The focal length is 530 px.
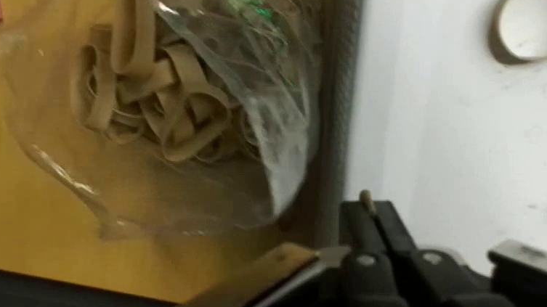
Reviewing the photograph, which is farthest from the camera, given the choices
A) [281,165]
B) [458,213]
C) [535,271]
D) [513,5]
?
[458,213]

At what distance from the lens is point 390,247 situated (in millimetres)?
137

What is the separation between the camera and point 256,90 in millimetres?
224

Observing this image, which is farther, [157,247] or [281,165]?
[157,247]

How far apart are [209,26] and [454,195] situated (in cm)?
17.1

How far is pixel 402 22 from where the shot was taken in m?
0.28

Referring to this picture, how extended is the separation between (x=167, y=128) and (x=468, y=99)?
0.17m

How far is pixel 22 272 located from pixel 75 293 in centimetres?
5.6

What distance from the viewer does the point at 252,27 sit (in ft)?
0.85

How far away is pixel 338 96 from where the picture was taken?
12.26 inches

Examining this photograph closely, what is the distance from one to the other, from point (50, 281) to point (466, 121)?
1.460 ft

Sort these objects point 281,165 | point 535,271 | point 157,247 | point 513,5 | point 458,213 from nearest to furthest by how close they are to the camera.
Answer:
point 535,271, point 281,165, point 513,5, point 458,213, point 157,247

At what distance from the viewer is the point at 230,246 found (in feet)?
1.65

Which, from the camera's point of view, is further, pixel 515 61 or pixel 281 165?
pixel 515 61

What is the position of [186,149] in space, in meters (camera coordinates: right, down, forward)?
(-0.049, -0.002, 0.302)

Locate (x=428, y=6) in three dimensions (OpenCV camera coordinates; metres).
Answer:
(0.081, -0.076, 0.281)

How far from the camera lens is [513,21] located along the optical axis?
0.918 ft

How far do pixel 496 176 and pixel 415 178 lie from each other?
45mm

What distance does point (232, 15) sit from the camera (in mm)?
249

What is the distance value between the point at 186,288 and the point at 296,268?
0.42 m

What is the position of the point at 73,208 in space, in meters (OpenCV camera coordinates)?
(-0.192, 0.054, 0.514)

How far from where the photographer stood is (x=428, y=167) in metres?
0.30

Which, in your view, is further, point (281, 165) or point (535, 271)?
point (281, 165)
